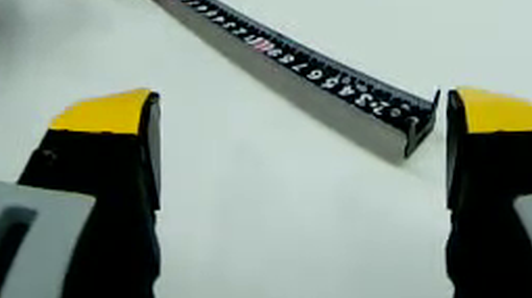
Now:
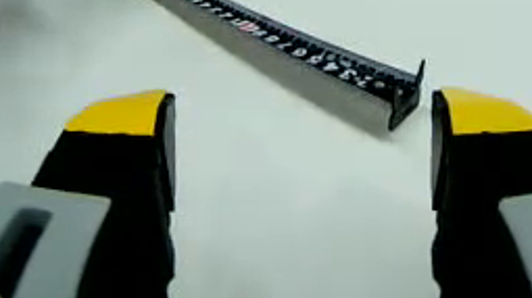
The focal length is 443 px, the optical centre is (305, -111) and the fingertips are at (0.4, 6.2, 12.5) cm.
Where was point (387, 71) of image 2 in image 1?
[403, 97]
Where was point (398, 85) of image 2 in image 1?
[414, 112]
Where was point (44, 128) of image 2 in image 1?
[38, 127]
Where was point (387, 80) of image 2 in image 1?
[403, 107]
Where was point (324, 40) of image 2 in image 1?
[340, 62]
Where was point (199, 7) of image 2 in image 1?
[212, 21]
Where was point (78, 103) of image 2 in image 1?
[62, 102]
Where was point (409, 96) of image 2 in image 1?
[425, 124]
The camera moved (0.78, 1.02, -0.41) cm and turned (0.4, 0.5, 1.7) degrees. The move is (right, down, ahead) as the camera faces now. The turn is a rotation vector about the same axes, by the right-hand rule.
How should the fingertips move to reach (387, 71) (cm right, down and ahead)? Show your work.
Same point in image 1: (403, 97)
Lens distortion: too large to triangulate
Estimated depth: about 18.1 cm
Right of the camera: about 3.6 cm
Down from the camera: about 8.1 cm
From the fingertips = (right, down, depth) - fingertips = (3.6, 8.1, 18.1) - (0.4, 6.2, 12.5) = (3.2, 1.9, 5.6) cm
Between the fingers? no
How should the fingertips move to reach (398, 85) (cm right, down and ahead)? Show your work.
Same point in image 1: (414, 112)
Lens distortion: too large to triangulate
Estimated depth: about 17.1 cm
Right of the camera: about 3.9 cm
Down from the camera: about 8.3 cm
From the fingertips = (right, down, depth) - fingertips = (3.9, 8.3, 17.1) - (0.4, 6.2, 12.5) = (3.5, 2.1, 4.6) cm
Between the fingers? no
